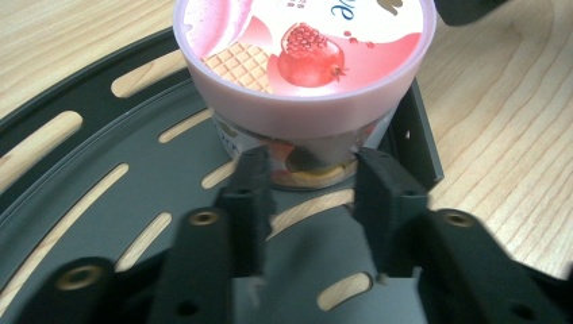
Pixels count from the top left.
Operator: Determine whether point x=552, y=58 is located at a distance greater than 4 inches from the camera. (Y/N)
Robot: Y
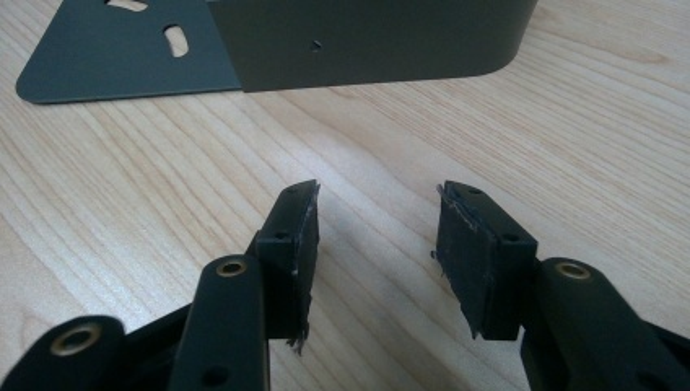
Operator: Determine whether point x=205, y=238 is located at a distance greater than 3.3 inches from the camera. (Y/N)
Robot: Y
